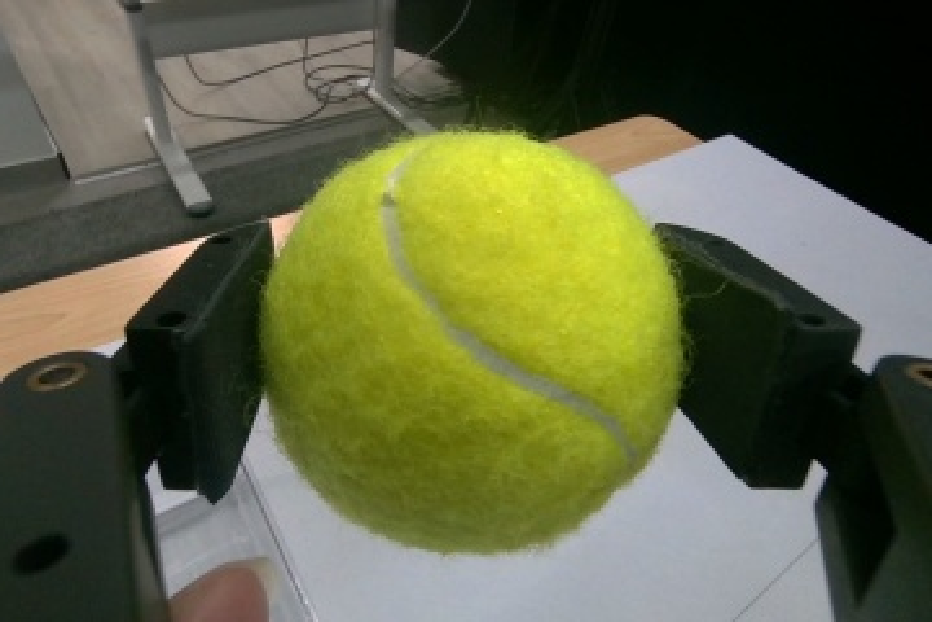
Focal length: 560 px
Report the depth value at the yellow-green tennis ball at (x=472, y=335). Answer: Approximately 74 millimeters.
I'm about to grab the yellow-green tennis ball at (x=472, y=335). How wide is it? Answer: Approximately 66 millimeters.
